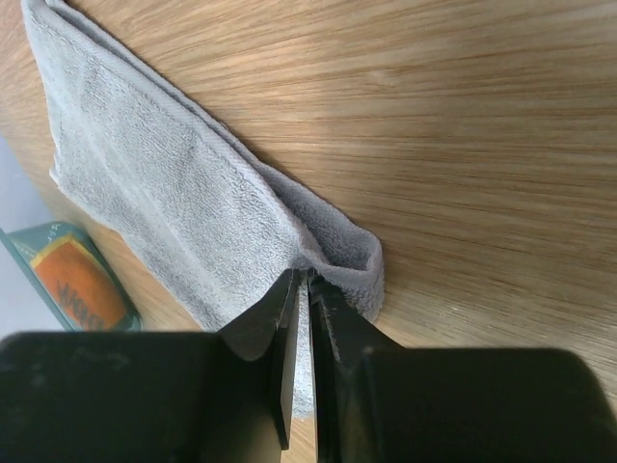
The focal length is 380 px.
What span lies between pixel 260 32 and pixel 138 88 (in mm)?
90

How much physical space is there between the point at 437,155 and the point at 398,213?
2.3cm

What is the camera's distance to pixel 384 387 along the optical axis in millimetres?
36

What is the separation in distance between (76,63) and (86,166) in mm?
80

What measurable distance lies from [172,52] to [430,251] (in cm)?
12.6

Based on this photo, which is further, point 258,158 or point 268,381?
point 258,158

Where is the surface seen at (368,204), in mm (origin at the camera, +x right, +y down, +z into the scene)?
(18, -8, 117)

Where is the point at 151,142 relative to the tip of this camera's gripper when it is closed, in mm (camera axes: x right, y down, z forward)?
(-75, -62, 36)

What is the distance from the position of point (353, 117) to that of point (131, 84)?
12.5 cm

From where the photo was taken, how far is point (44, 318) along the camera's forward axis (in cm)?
75.4

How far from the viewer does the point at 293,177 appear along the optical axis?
0.446ft

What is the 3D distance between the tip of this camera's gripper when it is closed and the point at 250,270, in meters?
0.03

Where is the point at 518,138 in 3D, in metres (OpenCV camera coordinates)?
(0.043, -0.019, 0.078)

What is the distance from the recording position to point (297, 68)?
0.11 m

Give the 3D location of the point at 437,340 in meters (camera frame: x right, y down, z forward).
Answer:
(0.043, 0.037, 0.126)

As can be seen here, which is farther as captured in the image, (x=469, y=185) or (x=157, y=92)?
(x=157, y=92)

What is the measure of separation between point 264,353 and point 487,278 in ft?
0.21

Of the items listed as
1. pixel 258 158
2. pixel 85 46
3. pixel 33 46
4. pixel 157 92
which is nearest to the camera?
pixel 258 158

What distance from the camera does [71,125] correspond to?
9.74 inches

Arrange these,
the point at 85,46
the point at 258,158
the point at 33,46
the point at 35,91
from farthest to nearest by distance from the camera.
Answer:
the point at 35,91 > the point at 33,46 > the point at 85,46 > the point at 258,158

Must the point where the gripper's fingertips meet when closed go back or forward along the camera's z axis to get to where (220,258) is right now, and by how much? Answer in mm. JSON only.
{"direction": "forward", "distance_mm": 37}

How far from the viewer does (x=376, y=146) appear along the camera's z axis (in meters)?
0.10

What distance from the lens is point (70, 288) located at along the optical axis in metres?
0.48

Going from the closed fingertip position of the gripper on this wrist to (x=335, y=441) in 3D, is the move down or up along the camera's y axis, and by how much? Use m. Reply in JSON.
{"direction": "down", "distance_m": 0.023}

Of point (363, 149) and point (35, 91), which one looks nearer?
point (363, 149)

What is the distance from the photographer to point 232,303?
0.655 ft

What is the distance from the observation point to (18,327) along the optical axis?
724 millimetres
